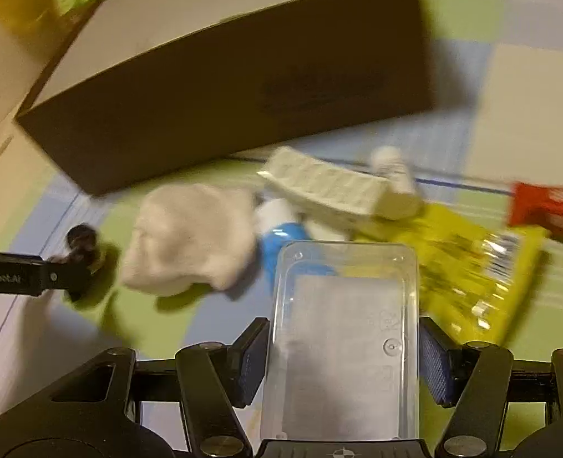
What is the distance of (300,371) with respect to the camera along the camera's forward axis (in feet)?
0.413

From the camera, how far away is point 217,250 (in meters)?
0.264

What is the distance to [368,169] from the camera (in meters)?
0.289

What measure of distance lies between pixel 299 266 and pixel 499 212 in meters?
0.160

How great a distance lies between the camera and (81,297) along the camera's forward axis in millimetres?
320

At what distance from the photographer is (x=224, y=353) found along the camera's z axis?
0.336 ft

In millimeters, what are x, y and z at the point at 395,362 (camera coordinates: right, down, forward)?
(35, 42, 121)

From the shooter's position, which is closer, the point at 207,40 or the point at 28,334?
the point at 207,40

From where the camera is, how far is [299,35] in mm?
247

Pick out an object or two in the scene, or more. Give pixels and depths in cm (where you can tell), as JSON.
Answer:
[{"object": "red wrapper", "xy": [555, 207], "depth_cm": 19.7}, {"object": "blue tube", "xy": [283, 232]}, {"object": "clear plastic box", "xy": [344, 343]}, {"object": "brown cardboard box", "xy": [244, 93], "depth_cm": 28.9}, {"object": "yellow packet", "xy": [477, 265], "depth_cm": 20.6}, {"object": "rolled white sock", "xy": [192, 237], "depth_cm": 26.0}]

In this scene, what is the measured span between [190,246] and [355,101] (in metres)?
0.156

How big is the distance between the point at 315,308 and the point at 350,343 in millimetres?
17

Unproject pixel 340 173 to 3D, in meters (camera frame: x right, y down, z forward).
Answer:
(0.034, -0.033, 0.242)

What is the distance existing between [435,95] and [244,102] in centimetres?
15.1

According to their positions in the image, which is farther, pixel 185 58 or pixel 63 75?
pixel 63 75

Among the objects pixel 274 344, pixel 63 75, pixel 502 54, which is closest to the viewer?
pixel 274 344

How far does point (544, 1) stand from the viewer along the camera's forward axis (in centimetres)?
33.1

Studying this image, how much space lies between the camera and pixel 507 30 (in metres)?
0.322
